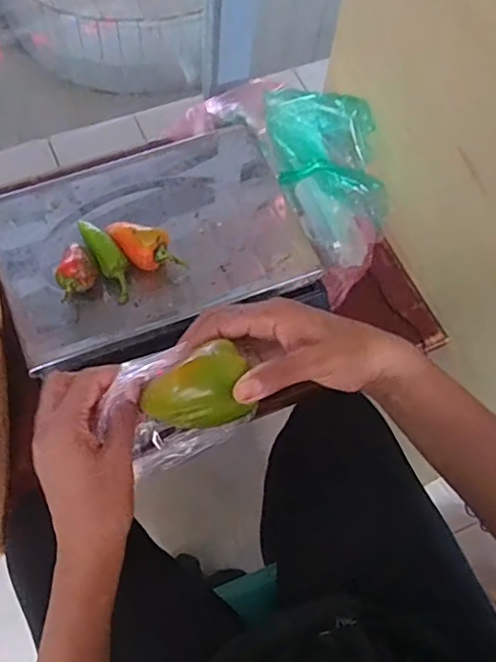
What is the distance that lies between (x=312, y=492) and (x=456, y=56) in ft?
1.609

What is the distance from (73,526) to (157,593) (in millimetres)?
179

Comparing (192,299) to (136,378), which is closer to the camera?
(136,378)

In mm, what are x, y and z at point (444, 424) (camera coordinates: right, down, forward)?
(137, 67, 398)

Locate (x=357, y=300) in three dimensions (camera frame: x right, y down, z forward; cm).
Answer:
(14.4, -3.8, 76.7)

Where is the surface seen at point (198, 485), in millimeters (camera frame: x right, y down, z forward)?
(-90, 282, 976)

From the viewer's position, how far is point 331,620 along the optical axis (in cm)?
42.6

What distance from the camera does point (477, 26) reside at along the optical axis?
545 mm

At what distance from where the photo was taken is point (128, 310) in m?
0.595

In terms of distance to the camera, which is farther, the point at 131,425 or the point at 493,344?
the point at 493,344

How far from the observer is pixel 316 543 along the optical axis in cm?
65.3

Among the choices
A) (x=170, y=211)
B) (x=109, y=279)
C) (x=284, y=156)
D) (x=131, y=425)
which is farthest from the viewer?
(x=284, y=156)

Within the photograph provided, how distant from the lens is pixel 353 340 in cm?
38.1

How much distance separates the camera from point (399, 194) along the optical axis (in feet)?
2.420

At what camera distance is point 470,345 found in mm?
700

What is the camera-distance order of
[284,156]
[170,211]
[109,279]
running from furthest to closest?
[284,156] → [170,211] → [109,279]

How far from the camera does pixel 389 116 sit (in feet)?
2.289

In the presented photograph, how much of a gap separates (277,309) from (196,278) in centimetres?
24.5

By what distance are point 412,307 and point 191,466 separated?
1.558 feet

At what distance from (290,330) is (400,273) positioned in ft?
1.444

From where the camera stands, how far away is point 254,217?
2.139ft

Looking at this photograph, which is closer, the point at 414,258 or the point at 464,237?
the point at 464,237

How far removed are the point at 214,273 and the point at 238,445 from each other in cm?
45.8
